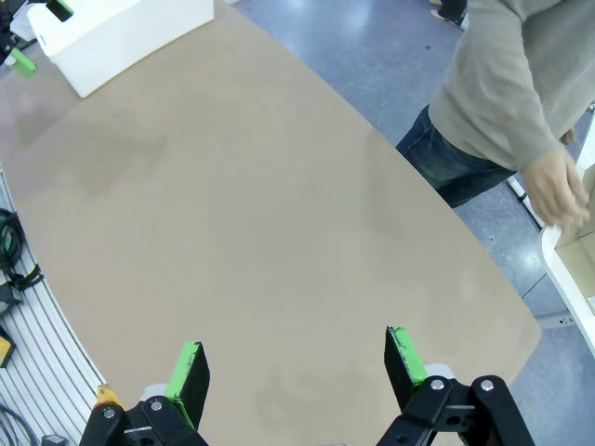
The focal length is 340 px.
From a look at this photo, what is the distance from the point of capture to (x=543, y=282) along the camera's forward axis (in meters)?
1.478

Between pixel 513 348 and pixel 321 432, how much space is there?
13.95 inches

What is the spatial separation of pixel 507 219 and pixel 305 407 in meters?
1.627

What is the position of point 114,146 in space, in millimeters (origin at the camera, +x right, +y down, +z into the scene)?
(-313, -148, 514)

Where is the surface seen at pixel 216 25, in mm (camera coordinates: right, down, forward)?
(-171, -441, 616)

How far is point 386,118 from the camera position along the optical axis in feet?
5.807

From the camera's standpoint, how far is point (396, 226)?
0.517 meters

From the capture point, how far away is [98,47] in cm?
46.3

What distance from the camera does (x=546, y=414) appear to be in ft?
4.090

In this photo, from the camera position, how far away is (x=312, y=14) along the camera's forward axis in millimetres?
2034

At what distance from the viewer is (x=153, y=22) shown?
0.514m

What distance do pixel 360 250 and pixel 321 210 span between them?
84 mm

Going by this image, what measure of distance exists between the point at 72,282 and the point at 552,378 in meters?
2.053

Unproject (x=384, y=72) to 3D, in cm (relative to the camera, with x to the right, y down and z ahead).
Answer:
(54.7, -99.2, 189.3)

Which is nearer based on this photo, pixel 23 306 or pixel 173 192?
pixel 173 192

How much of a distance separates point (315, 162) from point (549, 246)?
0.497m

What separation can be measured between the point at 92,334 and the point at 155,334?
0.106m

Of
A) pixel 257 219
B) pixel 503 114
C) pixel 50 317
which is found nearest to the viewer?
pixel 503 114

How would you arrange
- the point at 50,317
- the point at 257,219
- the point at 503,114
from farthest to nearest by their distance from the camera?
the point at 50,317
the point at 257,219
the point at 503,114

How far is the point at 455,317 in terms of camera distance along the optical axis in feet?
1.584

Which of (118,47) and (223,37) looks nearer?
(118,47)

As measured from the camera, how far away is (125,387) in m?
0.410

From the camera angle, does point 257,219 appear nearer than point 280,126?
Yes
